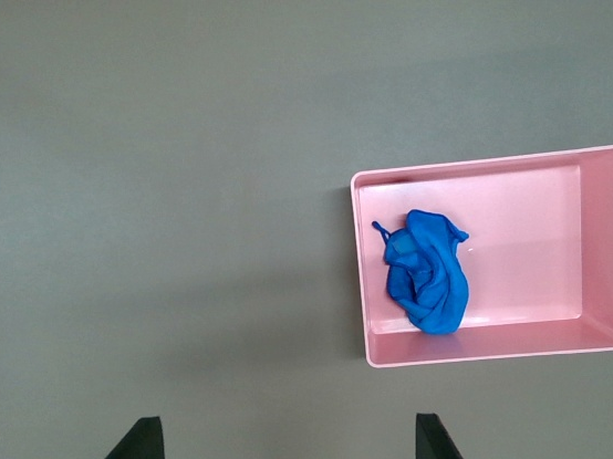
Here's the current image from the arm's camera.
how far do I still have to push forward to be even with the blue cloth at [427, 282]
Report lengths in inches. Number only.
16.3
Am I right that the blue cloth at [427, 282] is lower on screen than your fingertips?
no
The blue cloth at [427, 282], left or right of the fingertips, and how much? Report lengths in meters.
0.163 right
